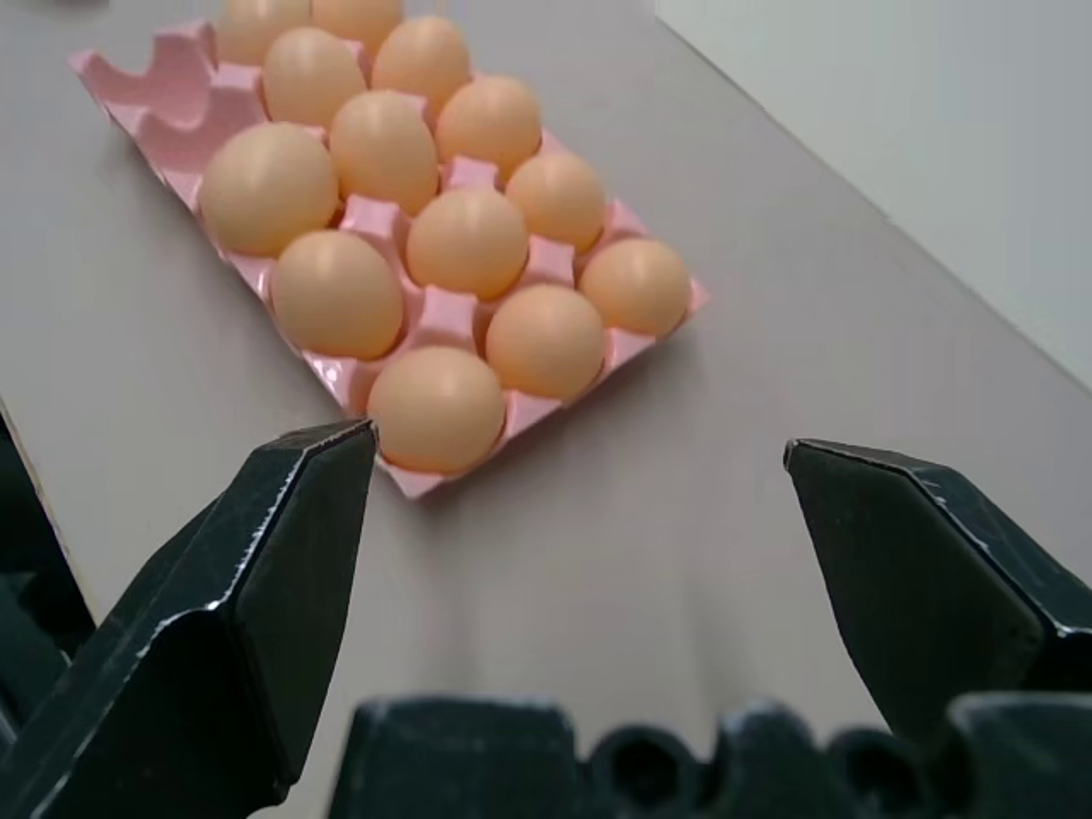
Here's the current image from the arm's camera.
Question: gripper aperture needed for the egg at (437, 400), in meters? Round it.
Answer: 0.04 m, roughly.

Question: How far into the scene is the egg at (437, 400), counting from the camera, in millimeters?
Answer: That's 196 mm.

